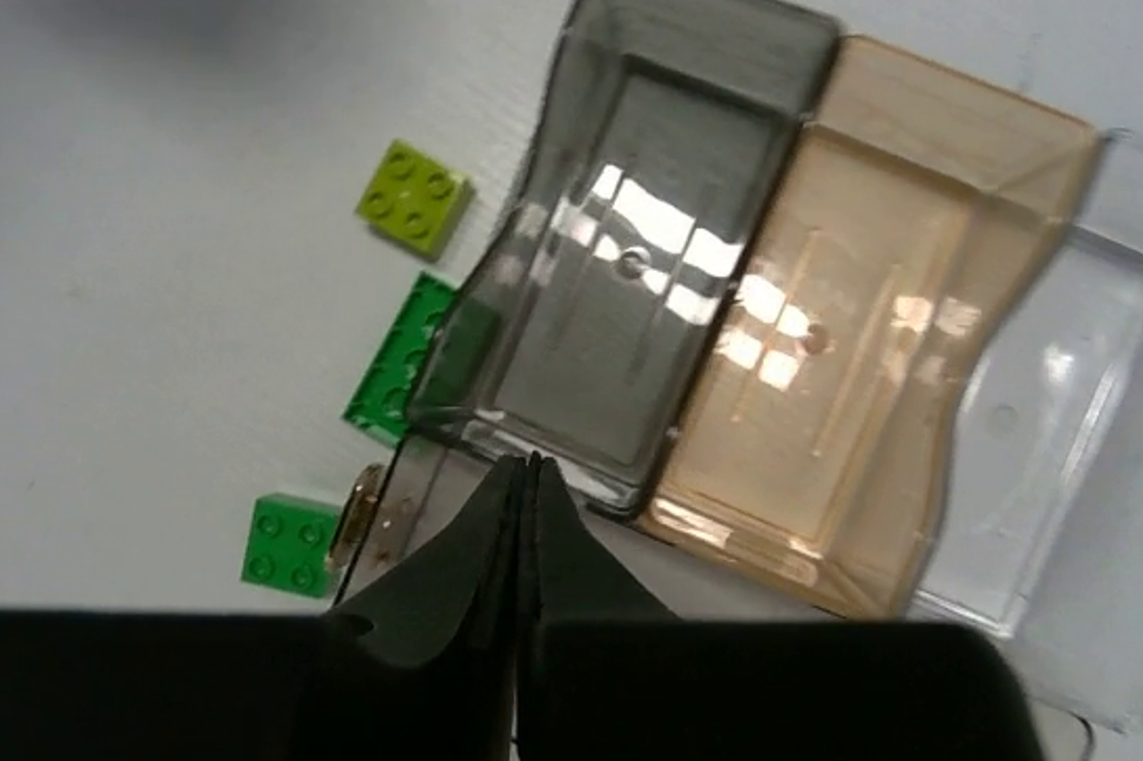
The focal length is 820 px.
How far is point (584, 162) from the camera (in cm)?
31.0
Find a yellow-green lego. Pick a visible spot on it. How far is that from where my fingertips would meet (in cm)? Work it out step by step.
Where the fingertips would meet: at (527, 477), depth ≈ 14.9 cm
Yellow-green lego: at (416, 200), depth ≈ 29.7 cm
Ahead = object depth − fingertip depth = 29.7 − 14.9 = 14.8 cm
Right of the fingertips ≈ -4.7 cm
Down from the fingertips ≈ -8.4 cm
Distance = √(ahead² + right² + down²) = √(14.8² + (-4.7)² + (-8.4)²) = 17.7 cm
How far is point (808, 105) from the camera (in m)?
0.240
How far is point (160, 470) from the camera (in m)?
0.323
